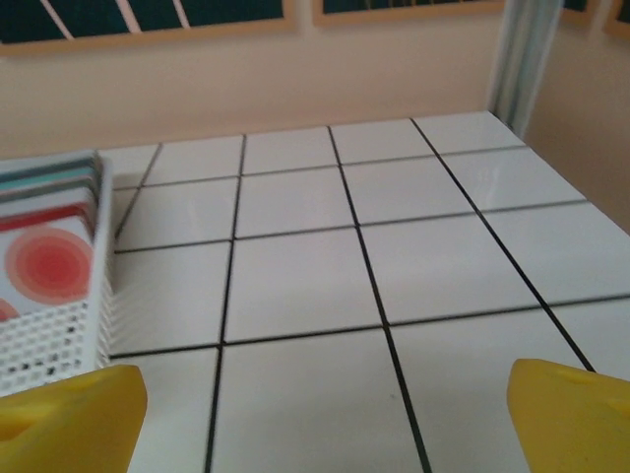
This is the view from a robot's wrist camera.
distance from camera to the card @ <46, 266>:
249 mm
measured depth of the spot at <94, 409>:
76 mm
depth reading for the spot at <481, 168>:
368 mm
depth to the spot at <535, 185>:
341 mm
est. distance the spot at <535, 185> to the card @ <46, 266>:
385 mm
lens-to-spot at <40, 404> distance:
72 mm
